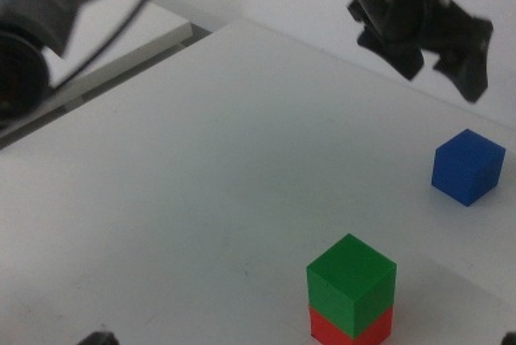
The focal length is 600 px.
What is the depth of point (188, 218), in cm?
65.4
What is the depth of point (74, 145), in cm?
75.8
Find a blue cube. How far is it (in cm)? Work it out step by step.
Location: (469, 157)
Edges: (451, 196), (482, 137)
Apparent span = √((482 - 451)² + (196 - 137)²) = 67 px
Real span ≈ 6.9 cm
Distance from the camera = focal length · real span / apparent span = 600 · 6.9 / 67 = 61.8 cm
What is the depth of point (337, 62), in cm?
85.8
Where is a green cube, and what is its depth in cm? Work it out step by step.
Location: (350, 273)
Edges: (322, 314), (381, 255)
Apparent span = √((381 - 322)² + (314 - 255)²) = 83 px
Real span ≈ 6.8 cm
Distance from the camera = focal length · real span / apparent span = 600 · 6.8 / 83 = 49.2 cm
